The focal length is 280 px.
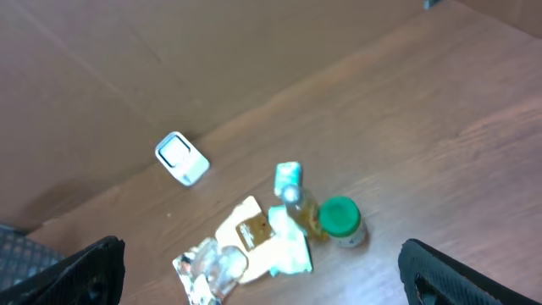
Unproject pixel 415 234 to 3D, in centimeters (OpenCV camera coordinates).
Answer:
(24.6, 13.9, 45.7)

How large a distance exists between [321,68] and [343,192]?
392 mm

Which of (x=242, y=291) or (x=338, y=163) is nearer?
(x=242, y=291)

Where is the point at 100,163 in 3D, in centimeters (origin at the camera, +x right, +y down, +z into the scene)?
(-51.7, 3.9, 83.8)

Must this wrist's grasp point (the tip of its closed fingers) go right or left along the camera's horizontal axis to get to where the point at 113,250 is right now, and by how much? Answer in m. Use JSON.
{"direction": "left", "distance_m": 0.050}

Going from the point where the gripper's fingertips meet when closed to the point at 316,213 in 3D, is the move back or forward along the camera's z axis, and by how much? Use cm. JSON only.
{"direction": "forward", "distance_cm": 36.5}

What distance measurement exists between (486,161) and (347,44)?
0.442 meters

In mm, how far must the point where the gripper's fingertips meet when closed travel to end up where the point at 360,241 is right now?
425

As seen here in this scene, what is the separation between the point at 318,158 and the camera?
2.038 feet

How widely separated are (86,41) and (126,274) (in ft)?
1.803

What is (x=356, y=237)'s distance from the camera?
455mm

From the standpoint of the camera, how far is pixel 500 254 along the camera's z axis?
1.301 feet

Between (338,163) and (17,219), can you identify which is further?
(17,219)

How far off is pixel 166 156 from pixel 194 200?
14.1 cm

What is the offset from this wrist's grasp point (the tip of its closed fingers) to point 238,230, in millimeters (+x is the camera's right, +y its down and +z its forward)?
(-61, 127, 463)

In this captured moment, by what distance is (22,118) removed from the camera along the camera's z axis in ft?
2.224

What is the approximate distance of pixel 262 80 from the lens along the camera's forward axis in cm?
76.3

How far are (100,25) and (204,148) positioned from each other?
386 mm

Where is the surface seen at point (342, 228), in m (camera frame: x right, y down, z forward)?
(0.116, 0.121, 0.432)

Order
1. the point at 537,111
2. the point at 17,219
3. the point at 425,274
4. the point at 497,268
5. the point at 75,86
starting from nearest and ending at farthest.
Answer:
1. the point at 425,274
2. the point at 497,268
3. the point at 537,111
4. the point at 75,86
5. the point at 17,219

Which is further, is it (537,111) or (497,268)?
(537,111)

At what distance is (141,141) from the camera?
815mm

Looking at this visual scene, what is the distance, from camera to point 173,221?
70.3cm

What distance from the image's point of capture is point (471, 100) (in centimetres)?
54.2

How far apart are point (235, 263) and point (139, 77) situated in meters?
0.494

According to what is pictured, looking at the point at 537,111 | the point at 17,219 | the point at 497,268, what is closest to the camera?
the point at 497,268

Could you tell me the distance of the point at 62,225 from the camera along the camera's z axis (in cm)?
90.1
